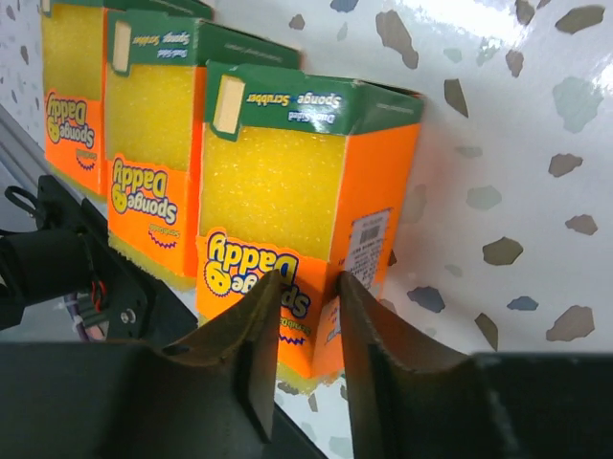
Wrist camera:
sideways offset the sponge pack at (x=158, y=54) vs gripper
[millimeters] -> Left by 65 millimeters.
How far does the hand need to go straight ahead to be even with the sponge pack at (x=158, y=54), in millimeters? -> 79 millimeters.
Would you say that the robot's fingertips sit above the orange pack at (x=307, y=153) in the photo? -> No.
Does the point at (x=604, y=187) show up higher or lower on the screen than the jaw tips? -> Higher.
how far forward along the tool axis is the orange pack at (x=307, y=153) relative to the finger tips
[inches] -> 0.9 inches.
